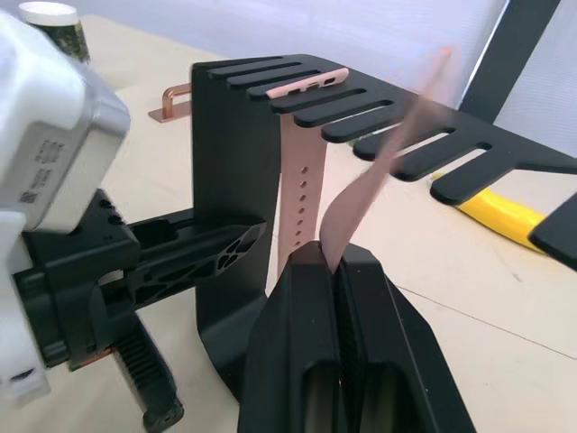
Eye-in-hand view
- Check which of the surface at (111, 222) and the surface at (326, 30) is farther from the camera.
A) the surface at (326, 30) B) the surface at (111, 222)
- A
- which one is more distant the surface at (105, 253) or the surface at (283, 245)
A) the surface at (105, 253) B) the surface at (283, 245)
- B
- Say how far the surface at (365, 77) is from the surface at (90, 241).
A) 11 centimetres B) 45 centimetres C) 17 centimetres D) 28 centimetres
- A
